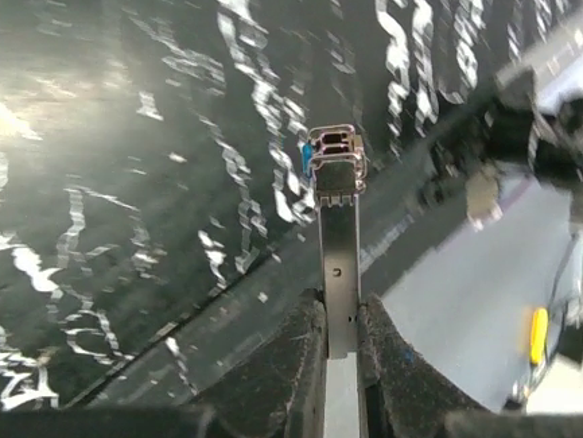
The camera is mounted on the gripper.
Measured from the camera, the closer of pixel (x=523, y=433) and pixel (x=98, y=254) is pixel (x=523, y=433).
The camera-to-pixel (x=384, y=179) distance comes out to 497 mm.
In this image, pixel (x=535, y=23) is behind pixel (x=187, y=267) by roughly 245 mm.
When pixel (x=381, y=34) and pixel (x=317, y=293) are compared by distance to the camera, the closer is pixel (x=317, y=293).
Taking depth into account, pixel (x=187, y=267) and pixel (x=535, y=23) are 482 mm apart.
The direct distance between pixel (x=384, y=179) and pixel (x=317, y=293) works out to 376 mm.
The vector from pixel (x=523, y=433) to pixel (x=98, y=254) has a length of 321 mm.
